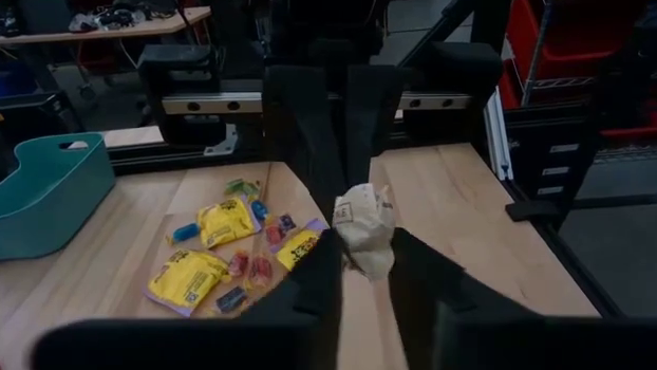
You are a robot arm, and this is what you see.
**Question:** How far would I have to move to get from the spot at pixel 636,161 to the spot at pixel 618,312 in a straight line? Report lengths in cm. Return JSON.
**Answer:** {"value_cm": 197.0}

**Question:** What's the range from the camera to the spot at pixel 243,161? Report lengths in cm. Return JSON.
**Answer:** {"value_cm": 57.4}

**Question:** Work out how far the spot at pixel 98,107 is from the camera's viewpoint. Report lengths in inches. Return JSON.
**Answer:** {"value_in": 118.6}

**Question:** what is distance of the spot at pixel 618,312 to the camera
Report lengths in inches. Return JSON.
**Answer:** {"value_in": 12.2}

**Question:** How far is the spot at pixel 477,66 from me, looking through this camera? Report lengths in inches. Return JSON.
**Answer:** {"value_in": 7.0}

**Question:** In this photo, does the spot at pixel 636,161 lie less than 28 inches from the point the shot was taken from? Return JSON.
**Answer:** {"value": false}

